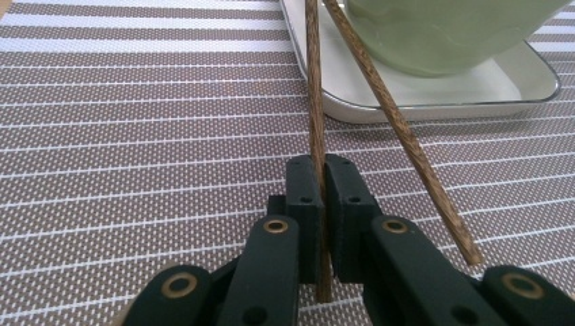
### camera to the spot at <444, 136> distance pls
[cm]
15.5 cm

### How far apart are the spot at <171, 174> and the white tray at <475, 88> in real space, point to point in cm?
17.8 cm

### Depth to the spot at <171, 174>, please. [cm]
12.3 cm

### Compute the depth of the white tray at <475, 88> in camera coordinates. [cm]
17.7 cm

